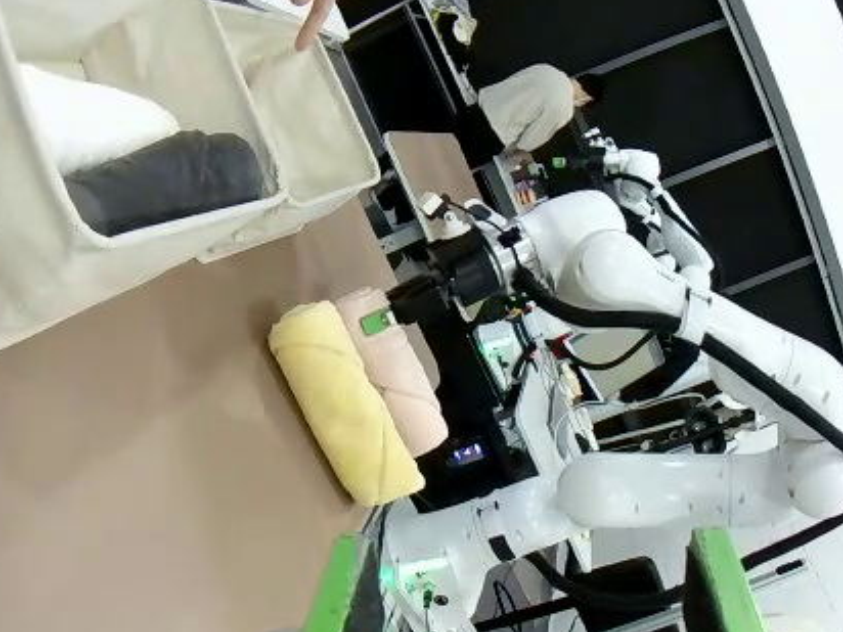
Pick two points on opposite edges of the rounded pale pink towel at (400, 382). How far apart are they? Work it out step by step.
Real size ~ 21.0 cm
Edges: (355, 293), (433, 448)
Apparent size = sqrt((433 - 355)**2 + (448 - 293)**2) = 174 px
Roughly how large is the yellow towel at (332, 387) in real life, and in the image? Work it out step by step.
Real size ~ 21.4 cm
Edges: (292, 309), (391, 500)
Apparent size = sqrt((391 - 292)**2 + (500 - 309)**2) = 215 px
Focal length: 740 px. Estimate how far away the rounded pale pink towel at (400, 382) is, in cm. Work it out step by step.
Depth = focal length * real size / apparent size = 740 * 21.0 / 174 = 89.3 cm
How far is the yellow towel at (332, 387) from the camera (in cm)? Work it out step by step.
Depth = focal length * real size / apparent size = 740 * 21.4 / 215 = 73.7 cm
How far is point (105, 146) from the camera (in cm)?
43.8
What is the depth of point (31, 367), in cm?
39.7
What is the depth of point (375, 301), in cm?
87.0
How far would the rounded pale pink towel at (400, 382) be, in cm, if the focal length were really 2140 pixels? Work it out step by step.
Depth = focal length * real size / apparent size = 2140 * 21.0 / 174 = 258.3 cm
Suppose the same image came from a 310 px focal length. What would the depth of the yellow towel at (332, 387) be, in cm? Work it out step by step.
Depth = focal length * real size / apparent size = 310 * 21.4 / 215 = 30.9 cm
